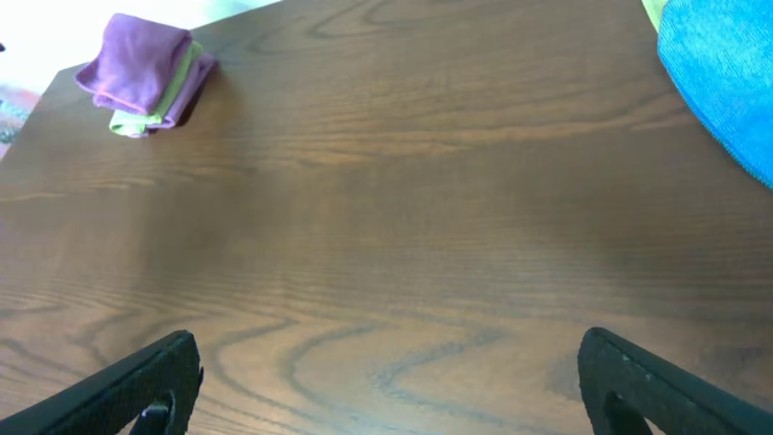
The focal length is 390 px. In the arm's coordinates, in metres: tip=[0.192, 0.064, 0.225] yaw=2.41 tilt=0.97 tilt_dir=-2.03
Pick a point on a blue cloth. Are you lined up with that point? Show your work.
Blue cloth: pixel (715, 38)
Going straight down, the gripper lands at: (502, 403)
Error right in the picture: about 0.217 m
Error up in the picture: about 0.278 m
Picture right, in the arm's axes = (cos(yaw), sin(yaw)) = (cos(2.41), sin(2.41)) = (-0.744, 0.668)
Picture up, in the arm's axes = (-sin(yaw), cos(yaw)) = (-0.668, -0.744)
Move = error right * picture right + error up * picture up = 0.217 * (-0.744, 0.668) + 0.278 * (-0.668, -0.744) = (-0.347, -0.062) m
Target = tip + move = (0.192, 0.064) + (-0.347, -0.062) = (-0.155, 0.002) m
Distance to move = sqrt((-0.347)^2 + (-0.062)^2) = 0.352 m
Lined up (within 0.02 m)? 0.352 >= 0.02, so no
